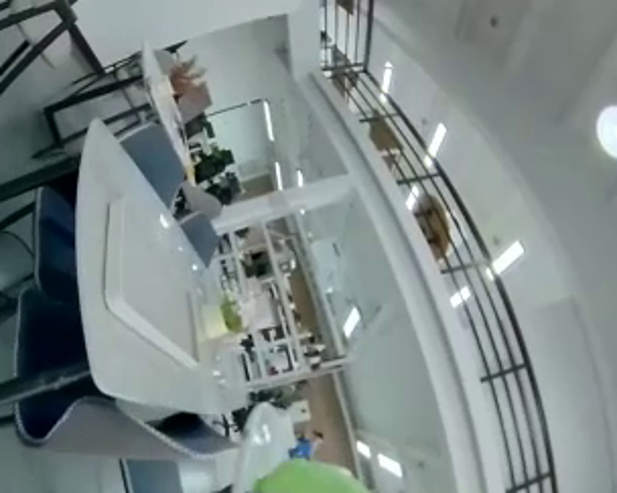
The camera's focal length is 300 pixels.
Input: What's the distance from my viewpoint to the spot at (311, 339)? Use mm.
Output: 3346 mm
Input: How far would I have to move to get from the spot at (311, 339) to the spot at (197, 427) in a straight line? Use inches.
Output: 106.9 in
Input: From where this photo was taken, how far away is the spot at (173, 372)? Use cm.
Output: 59.7 cm
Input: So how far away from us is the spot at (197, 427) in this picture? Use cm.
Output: 70.5 cm
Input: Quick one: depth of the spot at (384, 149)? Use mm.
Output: 4731 mm
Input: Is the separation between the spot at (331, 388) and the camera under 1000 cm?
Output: Yes
